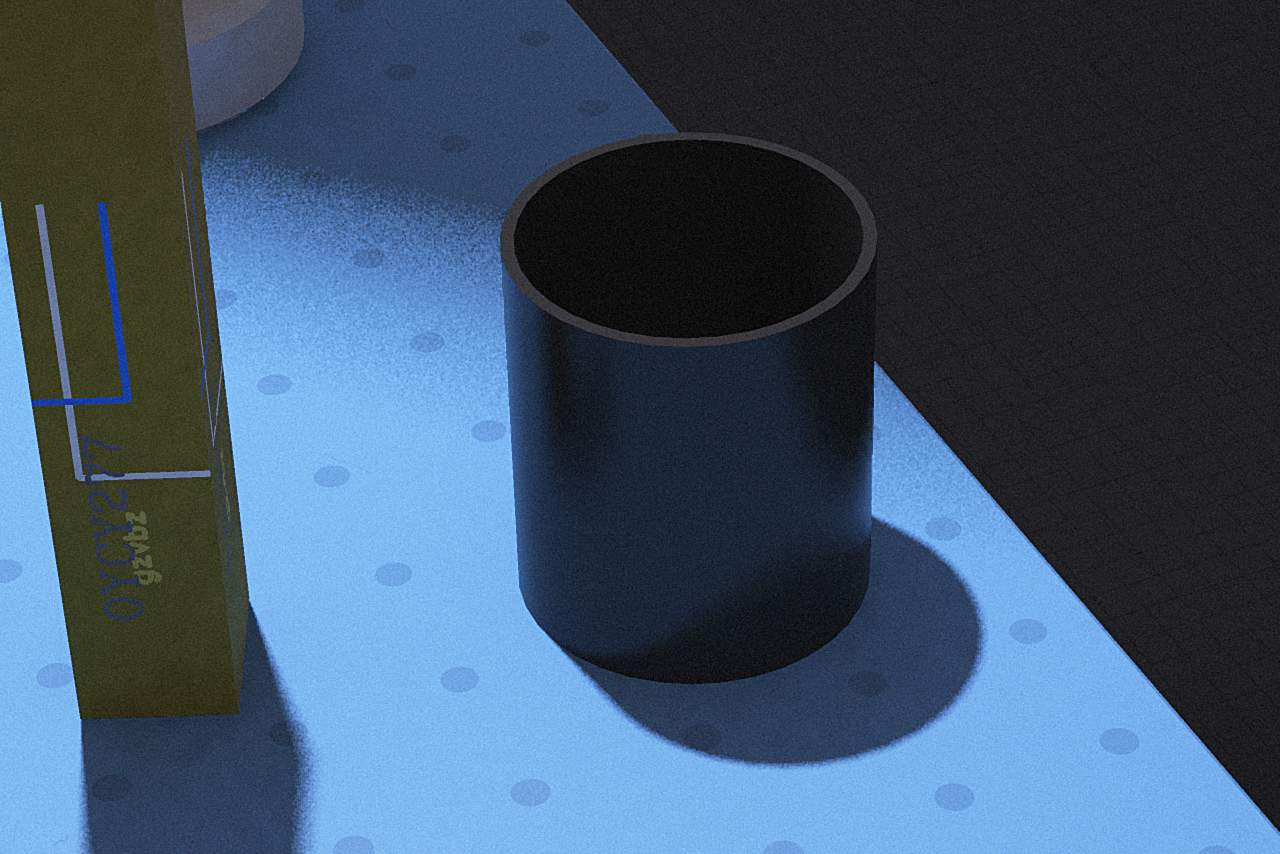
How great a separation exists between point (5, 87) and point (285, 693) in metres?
0.17

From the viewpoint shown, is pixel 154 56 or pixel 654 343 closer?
pixel 154 56

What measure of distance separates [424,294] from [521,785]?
0.618ft

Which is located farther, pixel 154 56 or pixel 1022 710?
pixel 1022 710

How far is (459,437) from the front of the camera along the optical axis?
898mm

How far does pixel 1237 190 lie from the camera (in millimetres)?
2407

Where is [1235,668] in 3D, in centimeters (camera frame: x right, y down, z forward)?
(33.1, 13.4, 203.2)

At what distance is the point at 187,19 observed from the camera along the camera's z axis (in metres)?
0.99

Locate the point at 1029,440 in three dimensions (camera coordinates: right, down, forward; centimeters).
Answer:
(23.4, 0.8, 220.0)

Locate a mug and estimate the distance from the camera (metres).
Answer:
(691, 442), 0.782 metres

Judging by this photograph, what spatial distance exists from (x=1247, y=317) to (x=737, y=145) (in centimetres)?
151.0

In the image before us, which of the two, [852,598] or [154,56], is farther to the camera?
[852,598]

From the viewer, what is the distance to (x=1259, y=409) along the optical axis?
2.22 metres

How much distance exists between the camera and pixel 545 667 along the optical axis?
83.0 centimetres

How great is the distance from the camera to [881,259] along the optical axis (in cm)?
235.4

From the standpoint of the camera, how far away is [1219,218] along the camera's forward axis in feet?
7.82

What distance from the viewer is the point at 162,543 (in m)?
0.79

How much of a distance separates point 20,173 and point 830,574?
0.21 metres
